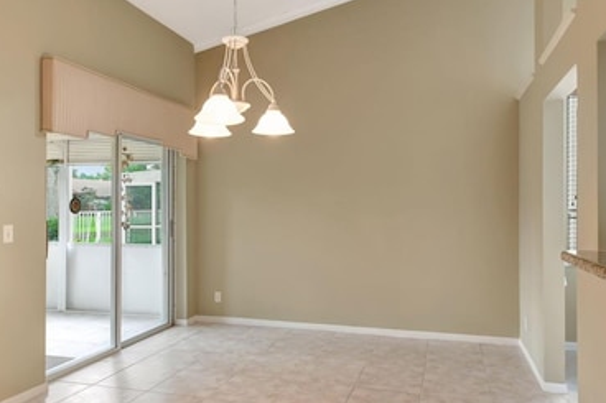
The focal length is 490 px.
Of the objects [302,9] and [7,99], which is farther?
[302,9]

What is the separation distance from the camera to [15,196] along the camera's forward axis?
11.5ft

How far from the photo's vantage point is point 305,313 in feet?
18.2

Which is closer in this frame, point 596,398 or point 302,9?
point 596,398

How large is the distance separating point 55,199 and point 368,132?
3540 millimetres

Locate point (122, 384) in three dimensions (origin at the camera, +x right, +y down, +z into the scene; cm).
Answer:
(-142, 144, 393)

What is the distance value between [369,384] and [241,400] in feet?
3.38

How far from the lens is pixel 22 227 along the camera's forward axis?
3572 mm

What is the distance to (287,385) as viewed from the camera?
3.90 m

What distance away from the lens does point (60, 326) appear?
5487 mm

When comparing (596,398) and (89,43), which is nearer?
(596,398)

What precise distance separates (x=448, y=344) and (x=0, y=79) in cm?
448

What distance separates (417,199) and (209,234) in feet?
8.09

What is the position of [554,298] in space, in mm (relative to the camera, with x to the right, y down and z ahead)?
(1945, 748, 3798)

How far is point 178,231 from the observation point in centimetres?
570

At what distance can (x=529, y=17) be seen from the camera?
4780mm

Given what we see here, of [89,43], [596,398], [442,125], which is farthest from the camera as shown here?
[442,125]

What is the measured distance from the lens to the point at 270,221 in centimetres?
565

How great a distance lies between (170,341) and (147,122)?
88.7 inches

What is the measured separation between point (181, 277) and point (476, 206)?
3.36 meters

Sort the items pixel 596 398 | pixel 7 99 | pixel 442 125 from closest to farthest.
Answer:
1. pixel 596 398
2. pixel 7 99
3. pixel 442 125

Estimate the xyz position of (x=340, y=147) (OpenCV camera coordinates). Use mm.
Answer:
(410, -601, 5378)

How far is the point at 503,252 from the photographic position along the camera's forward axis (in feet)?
16.1
